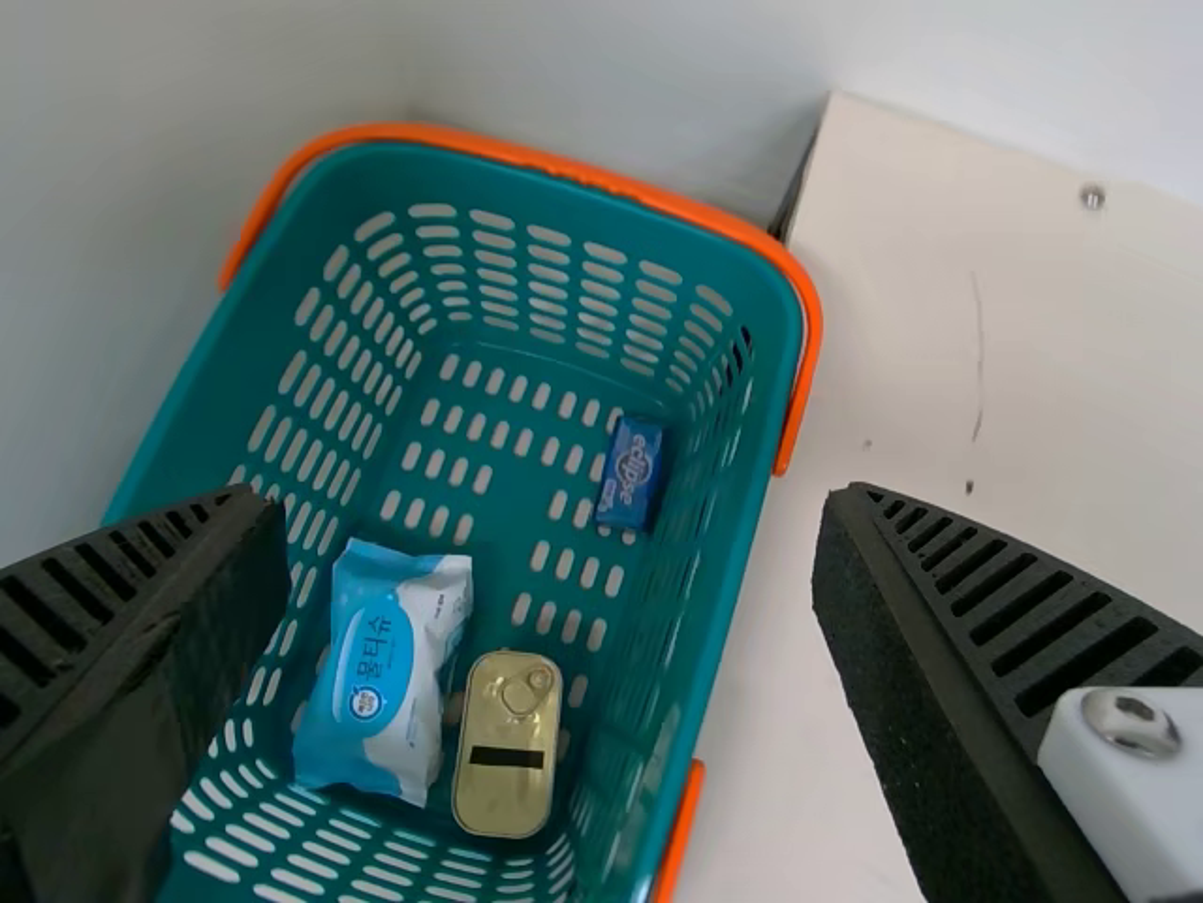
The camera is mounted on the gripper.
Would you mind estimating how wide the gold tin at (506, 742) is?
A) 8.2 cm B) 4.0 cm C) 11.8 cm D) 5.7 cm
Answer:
D
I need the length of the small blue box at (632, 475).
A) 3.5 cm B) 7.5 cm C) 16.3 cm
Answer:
B
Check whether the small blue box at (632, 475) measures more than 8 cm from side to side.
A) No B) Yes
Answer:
A
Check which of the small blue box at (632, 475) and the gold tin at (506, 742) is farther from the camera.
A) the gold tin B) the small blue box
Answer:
B
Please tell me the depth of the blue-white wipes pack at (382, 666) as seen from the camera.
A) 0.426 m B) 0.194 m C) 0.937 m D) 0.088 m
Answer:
A
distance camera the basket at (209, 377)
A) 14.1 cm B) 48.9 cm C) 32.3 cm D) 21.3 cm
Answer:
C
